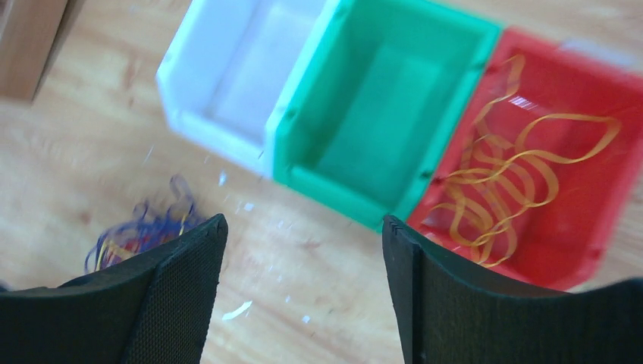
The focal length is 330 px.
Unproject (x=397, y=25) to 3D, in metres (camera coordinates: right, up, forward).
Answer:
(0.068, 0.134, 0.280)

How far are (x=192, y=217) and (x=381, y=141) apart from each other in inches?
8.38

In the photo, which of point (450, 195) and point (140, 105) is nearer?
point (450, 195)

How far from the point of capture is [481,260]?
0.854 ft

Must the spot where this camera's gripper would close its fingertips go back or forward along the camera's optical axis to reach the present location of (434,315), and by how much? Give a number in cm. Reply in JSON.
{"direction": "back", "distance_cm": 6.5}

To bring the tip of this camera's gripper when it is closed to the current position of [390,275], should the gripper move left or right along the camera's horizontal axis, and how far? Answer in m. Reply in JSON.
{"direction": "right", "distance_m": 0.035}

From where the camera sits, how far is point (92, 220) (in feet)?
1.21

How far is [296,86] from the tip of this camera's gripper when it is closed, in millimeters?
143

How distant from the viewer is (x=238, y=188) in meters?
0.34

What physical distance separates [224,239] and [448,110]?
18.4 cm

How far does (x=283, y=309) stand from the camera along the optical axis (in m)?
0.33

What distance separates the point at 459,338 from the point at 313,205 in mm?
261

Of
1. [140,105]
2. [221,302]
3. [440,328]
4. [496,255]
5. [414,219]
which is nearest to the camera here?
[440,328]

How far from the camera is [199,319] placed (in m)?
0.11

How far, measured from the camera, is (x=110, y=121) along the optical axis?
373 millimetres

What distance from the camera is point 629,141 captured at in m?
0.23

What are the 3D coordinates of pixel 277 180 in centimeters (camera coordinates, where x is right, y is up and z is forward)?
(-3.7, 0.0, 30.0)

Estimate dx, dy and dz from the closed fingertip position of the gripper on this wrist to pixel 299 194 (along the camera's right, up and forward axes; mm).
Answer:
(-14, 5, 183)

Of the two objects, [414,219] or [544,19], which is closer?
[414,219]

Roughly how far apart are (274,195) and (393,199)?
4.73 inches

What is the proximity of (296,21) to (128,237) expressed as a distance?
292 mm

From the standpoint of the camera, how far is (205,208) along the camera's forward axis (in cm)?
34.7

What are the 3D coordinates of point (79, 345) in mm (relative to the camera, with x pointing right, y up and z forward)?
(-43, -30, 58)

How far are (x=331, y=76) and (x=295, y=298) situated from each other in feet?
0.70

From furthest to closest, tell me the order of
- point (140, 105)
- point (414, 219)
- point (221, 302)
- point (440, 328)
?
point (140, 105), point (221, 302), point (414, 219), point (440, 328)

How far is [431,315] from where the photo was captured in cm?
8.7

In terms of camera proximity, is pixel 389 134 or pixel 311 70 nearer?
pixel 311 70
